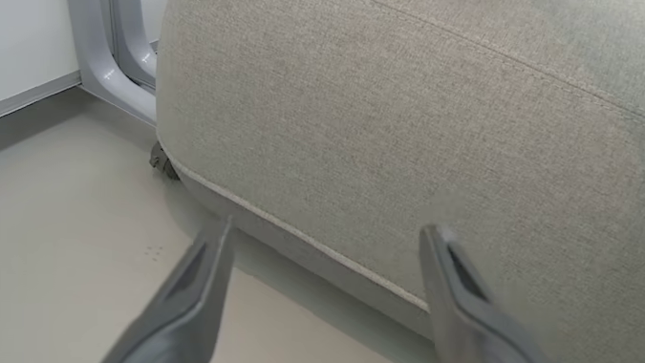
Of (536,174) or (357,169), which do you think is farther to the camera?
(357,169)

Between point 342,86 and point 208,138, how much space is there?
0.488ft

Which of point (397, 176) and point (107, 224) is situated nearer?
point (397, 176)

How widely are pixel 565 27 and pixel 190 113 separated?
306 millimetres

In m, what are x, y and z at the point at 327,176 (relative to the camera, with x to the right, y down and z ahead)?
(0.004, -0.004, 0.379)

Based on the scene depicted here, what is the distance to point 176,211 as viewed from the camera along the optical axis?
57.5cm

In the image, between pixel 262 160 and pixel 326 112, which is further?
pixel 262 160

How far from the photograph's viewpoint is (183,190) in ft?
1.987

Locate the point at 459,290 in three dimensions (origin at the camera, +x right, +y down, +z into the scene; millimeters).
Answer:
(25, 20, 85)

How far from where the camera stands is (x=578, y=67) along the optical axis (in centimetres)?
30.4

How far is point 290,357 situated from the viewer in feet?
1.504

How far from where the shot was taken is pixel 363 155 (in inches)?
13.93

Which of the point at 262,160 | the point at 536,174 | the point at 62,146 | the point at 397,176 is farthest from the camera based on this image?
the point at 62,146

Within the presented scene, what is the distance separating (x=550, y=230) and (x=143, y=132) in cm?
55.8

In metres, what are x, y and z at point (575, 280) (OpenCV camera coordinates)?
(0.177, 0.069, 0.321)

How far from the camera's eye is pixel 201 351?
0.258 feet

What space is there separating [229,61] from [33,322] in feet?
1.024

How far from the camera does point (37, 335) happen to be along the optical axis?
1.380 feet

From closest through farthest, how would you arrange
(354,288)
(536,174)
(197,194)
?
(536,174) < (354,288) < (197,194)

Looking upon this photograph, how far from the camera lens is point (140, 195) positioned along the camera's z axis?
58.4 centimetres

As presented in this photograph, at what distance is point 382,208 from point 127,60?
18.95 inches

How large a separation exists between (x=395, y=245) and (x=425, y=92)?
128 mm

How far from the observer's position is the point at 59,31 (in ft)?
1.904
